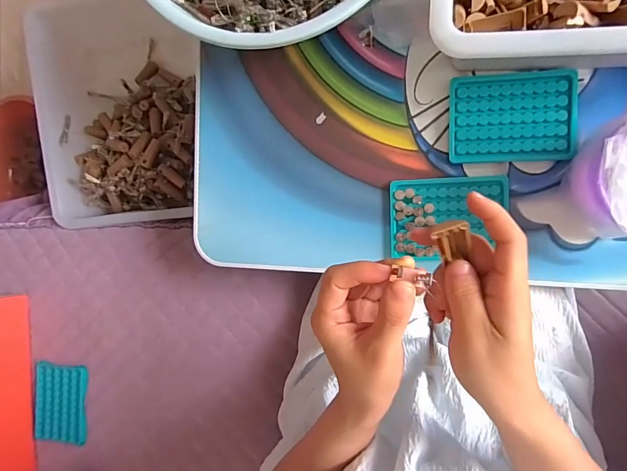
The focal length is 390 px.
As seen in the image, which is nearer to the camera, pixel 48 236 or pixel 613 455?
pixel 613 455

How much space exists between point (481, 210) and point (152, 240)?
538 millimetres

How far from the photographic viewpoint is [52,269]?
0.635 meters

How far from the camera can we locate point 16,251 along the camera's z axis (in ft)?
2.166

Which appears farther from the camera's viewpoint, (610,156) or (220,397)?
(220,397)

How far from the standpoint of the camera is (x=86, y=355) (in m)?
0.598

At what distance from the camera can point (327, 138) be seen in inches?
18.93

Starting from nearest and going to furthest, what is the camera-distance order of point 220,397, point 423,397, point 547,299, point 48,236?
point 423,397, point 547,299, point 220,397, point 48,236

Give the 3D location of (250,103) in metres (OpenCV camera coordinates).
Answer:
(-0.079, -0.165, 0.494)

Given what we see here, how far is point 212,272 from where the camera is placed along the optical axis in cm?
58.7

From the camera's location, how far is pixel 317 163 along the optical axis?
1.596ft

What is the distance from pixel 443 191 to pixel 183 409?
0.488 meters

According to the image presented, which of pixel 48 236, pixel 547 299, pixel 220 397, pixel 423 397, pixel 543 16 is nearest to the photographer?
pixel 543 16

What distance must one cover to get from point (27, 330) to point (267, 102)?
518mm

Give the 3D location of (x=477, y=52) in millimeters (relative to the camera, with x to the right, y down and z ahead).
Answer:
(141, -157, 331)

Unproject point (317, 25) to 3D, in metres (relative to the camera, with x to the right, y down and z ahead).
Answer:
(0.005, -0.200, 0.375)

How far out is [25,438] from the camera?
59.4cm

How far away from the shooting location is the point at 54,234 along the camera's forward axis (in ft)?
2.144

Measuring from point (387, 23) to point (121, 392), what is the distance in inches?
24.64

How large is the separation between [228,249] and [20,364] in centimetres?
39.5

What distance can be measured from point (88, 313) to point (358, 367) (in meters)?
0.517

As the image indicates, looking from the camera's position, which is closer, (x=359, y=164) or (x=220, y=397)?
(x=359, y=164)

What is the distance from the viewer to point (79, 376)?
604 millimetres
